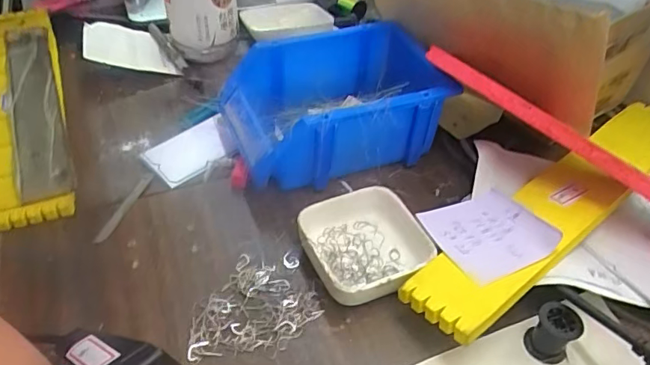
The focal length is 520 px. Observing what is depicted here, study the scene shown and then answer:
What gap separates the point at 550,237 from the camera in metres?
0.345

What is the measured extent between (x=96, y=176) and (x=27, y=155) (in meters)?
0.060

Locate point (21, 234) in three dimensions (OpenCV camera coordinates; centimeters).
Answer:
(-23.6, 4.0, 40.2)

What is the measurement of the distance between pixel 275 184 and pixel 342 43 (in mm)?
142

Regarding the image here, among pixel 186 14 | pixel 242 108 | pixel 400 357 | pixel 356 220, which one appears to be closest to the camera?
pixel 400 357

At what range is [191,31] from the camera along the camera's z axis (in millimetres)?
622

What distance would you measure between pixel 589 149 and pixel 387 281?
0.168 meters

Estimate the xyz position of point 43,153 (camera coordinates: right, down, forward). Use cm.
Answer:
(-24.4, -2.5, 44.8)

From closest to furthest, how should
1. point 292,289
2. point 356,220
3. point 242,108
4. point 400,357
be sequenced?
1. point 400,357
2. point 292,289
3. point 356,220
4. point 242,108

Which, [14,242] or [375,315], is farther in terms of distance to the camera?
[14,242]

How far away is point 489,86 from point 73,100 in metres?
0.415

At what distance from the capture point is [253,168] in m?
0.427

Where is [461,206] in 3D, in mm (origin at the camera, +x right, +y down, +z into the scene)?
(103, 18, 395)

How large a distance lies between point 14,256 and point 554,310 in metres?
0.385

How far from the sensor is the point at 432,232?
1.217 feet

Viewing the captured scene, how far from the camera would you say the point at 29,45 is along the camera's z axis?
0.577 metres

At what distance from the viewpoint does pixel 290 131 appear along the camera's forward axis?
1.260 feet

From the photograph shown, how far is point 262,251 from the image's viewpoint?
1.316ft

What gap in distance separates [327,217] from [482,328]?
5.49 inches

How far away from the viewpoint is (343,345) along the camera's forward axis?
1.129 ft

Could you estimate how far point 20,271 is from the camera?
38.4 cm

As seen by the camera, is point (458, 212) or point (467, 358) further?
point (458, 212)

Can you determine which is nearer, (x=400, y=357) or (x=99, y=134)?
(x=400, y=357)
